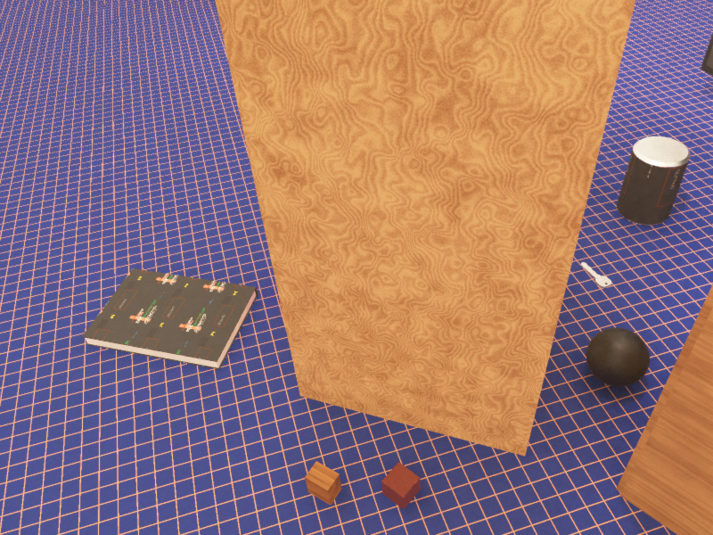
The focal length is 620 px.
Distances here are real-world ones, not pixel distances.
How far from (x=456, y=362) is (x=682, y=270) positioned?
436 mm

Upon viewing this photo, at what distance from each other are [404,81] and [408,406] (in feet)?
1.236

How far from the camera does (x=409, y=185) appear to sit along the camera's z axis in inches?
18.38

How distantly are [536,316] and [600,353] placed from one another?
0.704 ft

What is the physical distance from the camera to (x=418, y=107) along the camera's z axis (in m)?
0.419

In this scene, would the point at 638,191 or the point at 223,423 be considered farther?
the point at 638,191

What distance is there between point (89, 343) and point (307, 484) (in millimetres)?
368

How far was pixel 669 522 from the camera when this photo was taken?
0.588m

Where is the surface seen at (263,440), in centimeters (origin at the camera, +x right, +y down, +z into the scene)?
(-10.4, 19.3, 69.2)

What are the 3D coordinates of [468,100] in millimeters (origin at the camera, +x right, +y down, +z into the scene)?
(73, -109, 403)

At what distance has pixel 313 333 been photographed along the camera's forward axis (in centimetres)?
63.7

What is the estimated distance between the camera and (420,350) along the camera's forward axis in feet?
1.960

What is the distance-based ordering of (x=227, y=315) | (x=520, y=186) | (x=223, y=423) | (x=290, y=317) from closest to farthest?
(x=520, y=186)
(x=290, y=317)
(x=223, y=423)
(x=227, y=315)

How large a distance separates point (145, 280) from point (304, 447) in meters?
0.352

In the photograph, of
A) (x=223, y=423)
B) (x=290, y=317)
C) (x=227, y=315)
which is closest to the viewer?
(x=290, y=317)

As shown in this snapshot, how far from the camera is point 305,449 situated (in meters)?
0.680

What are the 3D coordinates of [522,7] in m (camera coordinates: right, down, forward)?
(0.095, -0.148, 0.353)

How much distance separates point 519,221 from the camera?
0.455m

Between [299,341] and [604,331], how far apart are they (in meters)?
0.345

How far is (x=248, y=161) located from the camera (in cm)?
109.9

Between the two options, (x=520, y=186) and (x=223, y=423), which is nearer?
(x=520, y=186)

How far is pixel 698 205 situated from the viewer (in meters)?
0.937
